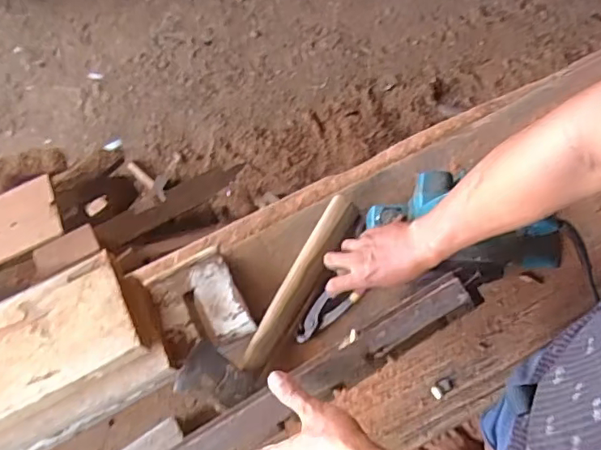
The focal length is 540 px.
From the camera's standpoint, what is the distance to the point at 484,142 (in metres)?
0.871

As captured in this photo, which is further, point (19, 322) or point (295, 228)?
point (295, 228)

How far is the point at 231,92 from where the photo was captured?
1.978m

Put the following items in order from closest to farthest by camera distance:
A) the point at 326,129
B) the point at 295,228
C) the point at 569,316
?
the point at 569,316 < the point at 295,228 < the point at 326,129

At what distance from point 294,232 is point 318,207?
55 millimetres

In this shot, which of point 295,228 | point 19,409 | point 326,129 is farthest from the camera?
point 326,129

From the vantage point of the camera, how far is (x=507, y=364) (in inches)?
29.15

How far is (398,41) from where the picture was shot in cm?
198.6

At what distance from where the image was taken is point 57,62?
202.8 cm

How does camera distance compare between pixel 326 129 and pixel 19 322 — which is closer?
pixel 19 322

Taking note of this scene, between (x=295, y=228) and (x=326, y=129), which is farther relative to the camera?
(x=326, y=129)

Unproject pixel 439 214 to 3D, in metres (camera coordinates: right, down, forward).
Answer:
(0.156, -0.012, 0.610)

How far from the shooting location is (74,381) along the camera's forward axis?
2.136ft

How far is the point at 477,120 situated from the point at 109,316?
640mm

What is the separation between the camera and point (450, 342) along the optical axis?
75.5 cm

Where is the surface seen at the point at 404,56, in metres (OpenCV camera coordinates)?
(0.375, -0.608, 1.957)

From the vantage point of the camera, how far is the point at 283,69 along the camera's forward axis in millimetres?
1997

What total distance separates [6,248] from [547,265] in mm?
872

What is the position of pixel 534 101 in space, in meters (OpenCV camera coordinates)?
(0.381, -0.202, 0.887)

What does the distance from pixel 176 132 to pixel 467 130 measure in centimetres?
126.5

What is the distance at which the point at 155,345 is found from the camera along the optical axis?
688 mm

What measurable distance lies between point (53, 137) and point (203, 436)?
5.325 ft

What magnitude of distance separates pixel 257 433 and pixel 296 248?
0.322m
